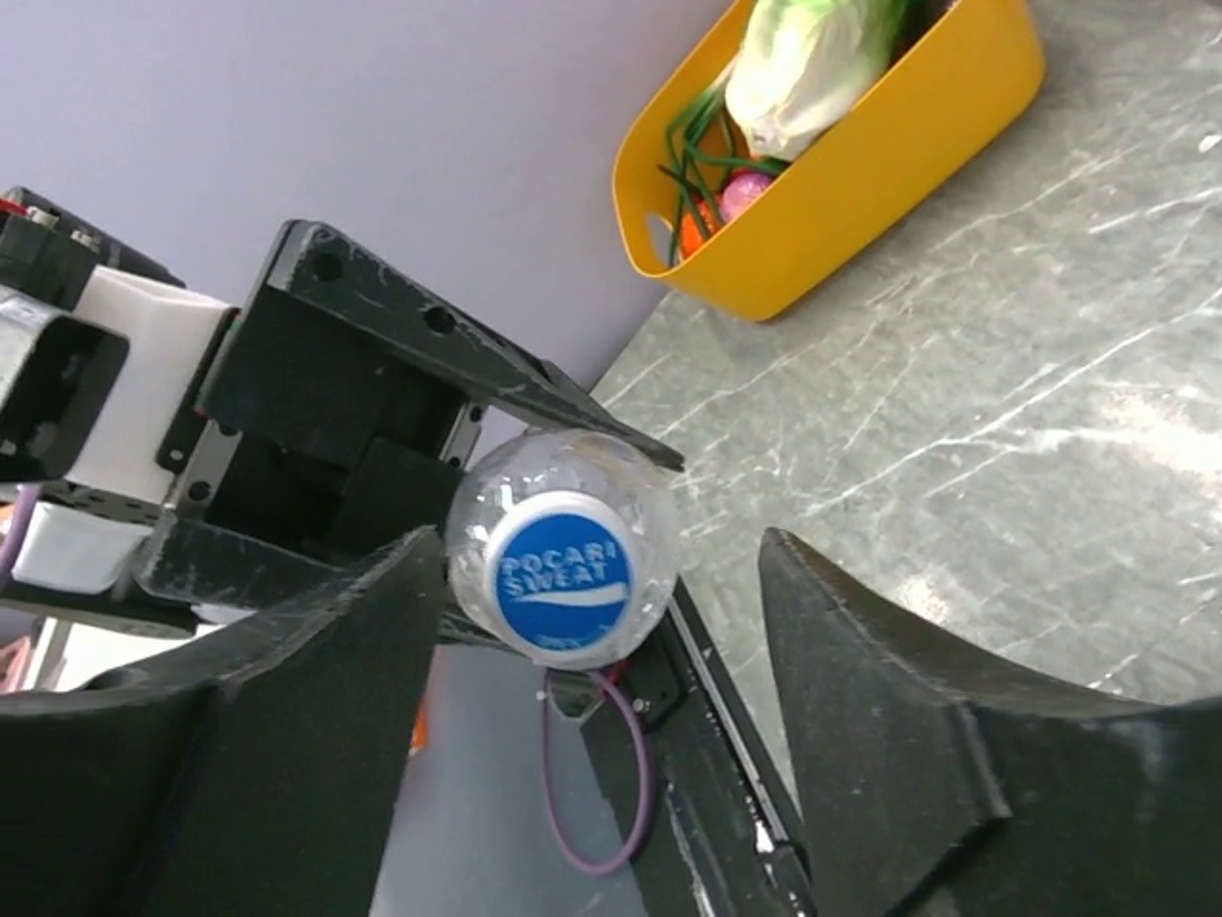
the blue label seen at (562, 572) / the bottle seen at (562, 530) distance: 0.8 cm.
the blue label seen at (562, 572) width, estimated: 2.6 cm.
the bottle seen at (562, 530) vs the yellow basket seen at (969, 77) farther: The yellow basket.
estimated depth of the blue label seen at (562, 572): 14.3 cm.
